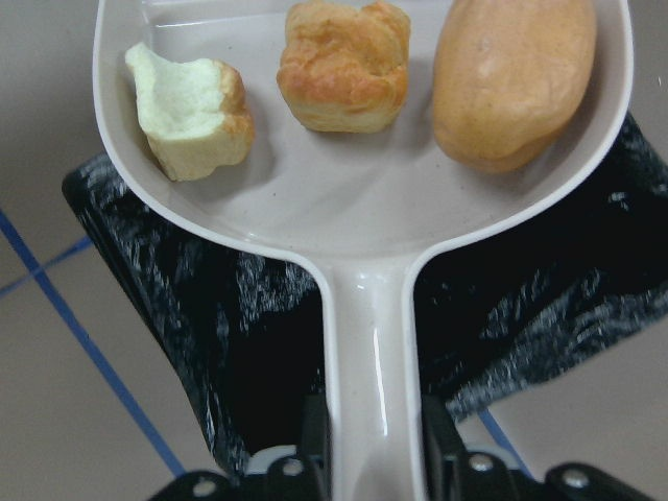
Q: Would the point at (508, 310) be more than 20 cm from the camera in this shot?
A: Yes
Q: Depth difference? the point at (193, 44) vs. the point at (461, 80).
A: About 5.0 cm
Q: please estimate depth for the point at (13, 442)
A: About 37.0 cm
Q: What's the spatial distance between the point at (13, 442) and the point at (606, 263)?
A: About 43.9 cm
